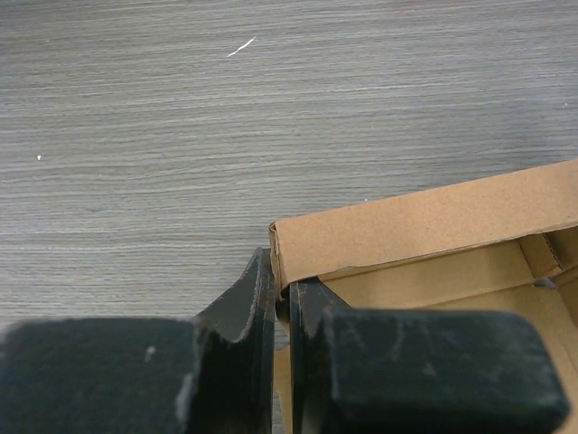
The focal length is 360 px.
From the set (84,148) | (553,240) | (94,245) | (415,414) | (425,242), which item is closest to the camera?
(415,414)

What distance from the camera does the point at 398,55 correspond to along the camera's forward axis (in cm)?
24.1

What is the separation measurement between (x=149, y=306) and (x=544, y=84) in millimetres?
276

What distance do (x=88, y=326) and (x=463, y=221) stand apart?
4.20 inches

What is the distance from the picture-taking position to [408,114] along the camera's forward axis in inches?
8.82

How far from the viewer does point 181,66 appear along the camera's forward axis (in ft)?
0.830

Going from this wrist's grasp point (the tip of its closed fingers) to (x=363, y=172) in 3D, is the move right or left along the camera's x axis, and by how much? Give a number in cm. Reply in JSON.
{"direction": "right", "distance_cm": 4.7}

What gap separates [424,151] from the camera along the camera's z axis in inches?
8.42

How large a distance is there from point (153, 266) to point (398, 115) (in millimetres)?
176

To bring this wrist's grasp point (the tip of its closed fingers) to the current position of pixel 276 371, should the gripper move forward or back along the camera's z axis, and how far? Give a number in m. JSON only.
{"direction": "forward", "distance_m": 0.027}

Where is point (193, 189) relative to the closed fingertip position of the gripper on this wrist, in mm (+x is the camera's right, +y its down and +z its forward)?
(-56, -36, 69)

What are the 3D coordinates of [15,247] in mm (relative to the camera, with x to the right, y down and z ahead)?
(-168, 17, 214)

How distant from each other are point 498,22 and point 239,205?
22.0 cm

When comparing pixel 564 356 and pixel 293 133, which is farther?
pixel 293 133

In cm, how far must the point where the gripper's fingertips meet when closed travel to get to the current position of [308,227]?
4.0

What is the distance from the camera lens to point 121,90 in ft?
0.821

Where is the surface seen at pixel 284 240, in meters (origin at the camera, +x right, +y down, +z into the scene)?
(-0.002, 0.007, 0.113)

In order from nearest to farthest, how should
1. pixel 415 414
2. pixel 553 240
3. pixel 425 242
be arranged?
pixel 415 414
pixel 425 242
pixel 553 240

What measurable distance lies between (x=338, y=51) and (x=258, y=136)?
0.281 ft

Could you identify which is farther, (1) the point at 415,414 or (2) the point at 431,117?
(2) the point at 431,117

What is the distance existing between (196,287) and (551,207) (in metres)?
0.165

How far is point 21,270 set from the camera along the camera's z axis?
0.685 feet

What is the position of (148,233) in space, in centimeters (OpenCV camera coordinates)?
(-8.4, 0.9, 21.0)

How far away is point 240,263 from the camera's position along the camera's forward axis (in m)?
0.199

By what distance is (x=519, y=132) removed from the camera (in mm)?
213

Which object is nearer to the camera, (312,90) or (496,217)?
(496,217)

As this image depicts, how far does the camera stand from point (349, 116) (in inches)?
8.94
